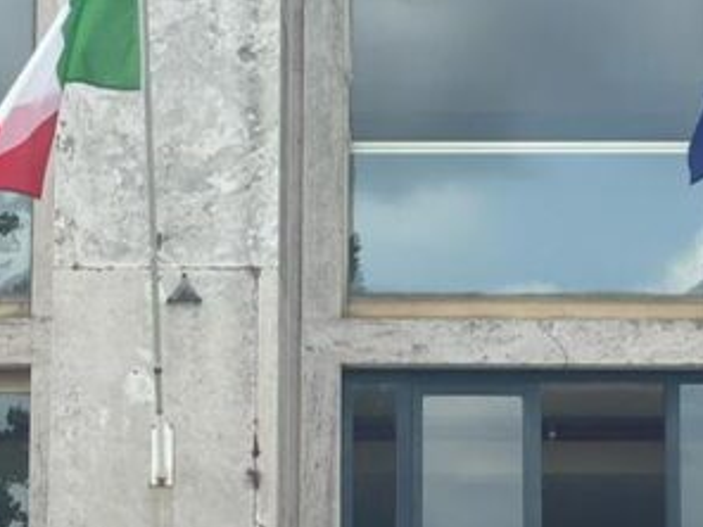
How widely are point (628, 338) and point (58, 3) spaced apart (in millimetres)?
3753

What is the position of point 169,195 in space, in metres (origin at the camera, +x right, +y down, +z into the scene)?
(-0.97, -0.36, 17.33)

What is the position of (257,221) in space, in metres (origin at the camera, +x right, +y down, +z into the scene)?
(-0.50, -0.22, 17.28)

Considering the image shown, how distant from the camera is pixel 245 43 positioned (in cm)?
1751

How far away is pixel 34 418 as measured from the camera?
718 inches

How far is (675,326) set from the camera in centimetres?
1820

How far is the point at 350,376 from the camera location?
60.2 feet

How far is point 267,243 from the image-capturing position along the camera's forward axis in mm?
17261

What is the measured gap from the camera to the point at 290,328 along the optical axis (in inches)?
709

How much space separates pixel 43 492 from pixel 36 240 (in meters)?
1.45

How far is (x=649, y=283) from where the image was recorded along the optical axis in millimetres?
18487

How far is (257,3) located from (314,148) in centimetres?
125

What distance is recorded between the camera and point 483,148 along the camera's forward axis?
18661mm

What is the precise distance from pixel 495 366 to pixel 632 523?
3.86 feet

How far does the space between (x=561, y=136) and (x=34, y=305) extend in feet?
10.4

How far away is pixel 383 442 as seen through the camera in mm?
18390

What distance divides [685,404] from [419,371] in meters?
1.52

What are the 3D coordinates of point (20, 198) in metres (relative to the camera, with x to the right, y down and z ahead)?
(-1.90, -0.38, 18.63)
